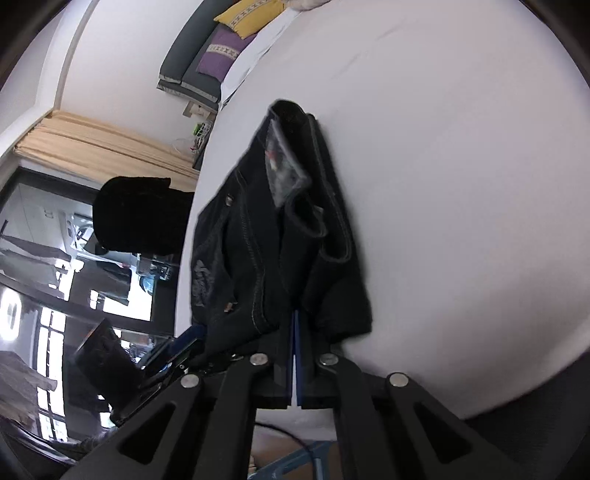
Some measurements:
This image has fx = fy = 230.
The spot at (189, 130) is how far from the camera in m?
about 1.75 m

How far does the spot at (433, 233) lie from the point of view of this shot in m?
about 0.10 m

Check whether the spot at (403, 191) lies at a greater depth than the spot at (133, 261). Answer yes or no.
no

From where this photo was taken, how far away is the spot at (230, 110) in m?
about 0.79 m

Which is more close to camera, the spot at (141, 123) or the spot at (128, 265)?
the spot at (141, 123)

